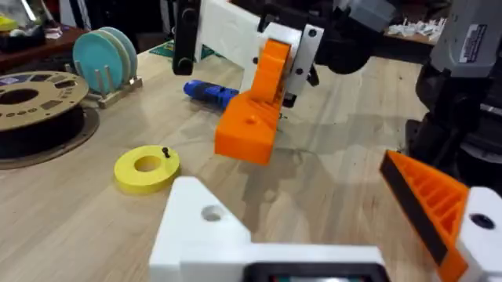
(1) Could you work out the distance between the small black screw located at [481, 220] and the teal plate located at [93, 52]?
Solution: The small black screw located at [481, 220] and the teal plate located at [93, 52] are 62.5 centimeters apart.
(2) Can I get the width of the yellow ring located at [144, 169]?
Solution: Edge to edge, the yellow ring located at [144, 169] spans 8.8 centimeters.
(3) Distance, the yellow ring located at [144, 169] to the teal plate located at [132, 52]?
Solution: The direct distance between the yellow ring located at [144, 169] and the teal plate located at [132, 52] works out to 28.5 centimeters.
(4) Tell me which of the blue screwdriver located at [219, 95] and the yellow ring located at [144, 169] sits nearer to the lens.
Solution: Of the two, the blue screwdriver located at [219, 95] and the yellow ring located at [144, 169], the one nearest the camera is the yellow ring.
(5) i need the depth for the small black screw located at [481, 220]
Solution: The depth of the small black screw located at [481, 220] is 13.9 centimeters.
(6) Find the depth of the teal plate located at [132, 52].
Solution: Looking through the camera, the teal plate located at [132, 52] is about 57.4 centimeters away.
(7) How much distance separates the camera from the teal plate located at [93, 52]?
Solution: From the viewpoint of this photo, the teal plate located at [93, 52] is 55.4 centimeters away.
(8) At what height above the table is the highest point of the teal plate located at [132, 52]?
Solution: Measured up from the table, the highest point of the teal plate located at [132, 52] is at 11.9 centimeters.
